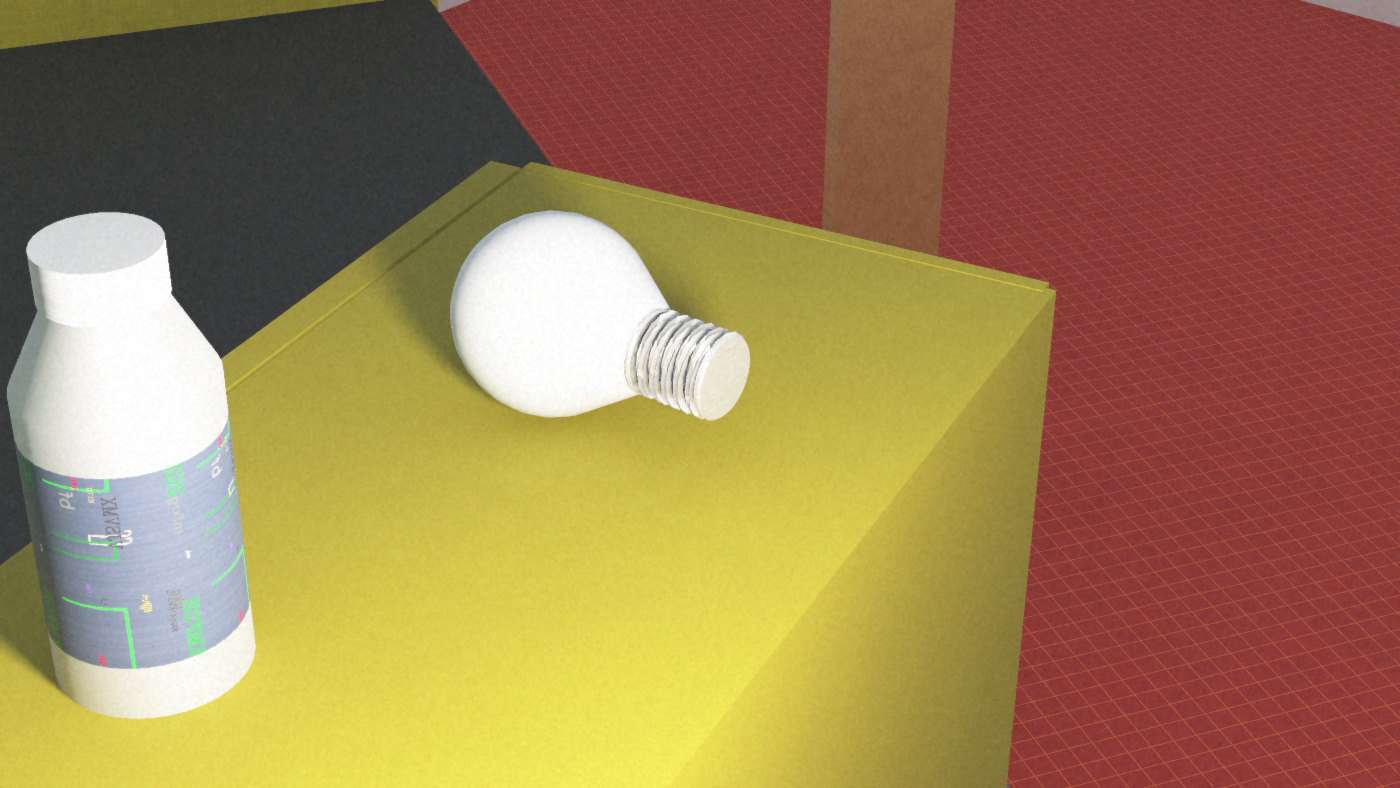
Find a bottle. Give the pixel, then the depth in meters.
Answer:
(128,476), 0.514 meters

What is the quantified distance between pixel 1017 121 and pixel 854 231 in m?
1.156

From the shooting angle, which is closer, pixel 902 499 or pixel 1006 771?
pixel 902 499

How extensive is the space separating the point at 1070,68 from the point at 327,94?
2.103 m

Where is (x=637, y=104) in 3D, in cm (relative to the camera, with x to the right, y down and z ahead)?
(-10.2, -47.3, 375.4)

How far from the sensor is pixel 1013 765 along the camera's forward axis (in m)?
2.353

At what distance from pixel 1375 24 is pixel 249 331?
2.902 m

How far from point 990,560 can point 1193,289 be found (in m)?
2.564

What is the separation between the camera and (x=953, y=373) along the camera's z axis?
2.264ft

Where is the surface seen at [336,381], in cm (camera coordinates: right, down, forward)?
(-10.8, -0.4, 68.3)

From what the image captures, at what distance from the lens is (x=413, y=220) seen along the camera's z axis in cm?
77.4

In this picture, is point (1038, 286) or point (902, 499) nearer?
point (902, 499)

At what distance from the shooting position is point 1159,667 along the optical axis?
2.494 meters

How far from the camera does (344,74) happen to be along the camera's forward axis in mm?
2082

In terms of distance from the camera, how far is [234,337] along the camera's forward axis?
5.488 ft

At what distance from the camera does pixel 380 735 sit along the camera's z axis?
54.4 centimetres

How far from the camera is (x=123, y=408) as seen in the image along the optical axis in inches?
20.00

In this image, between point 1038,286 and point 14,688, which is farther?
point 1038,286
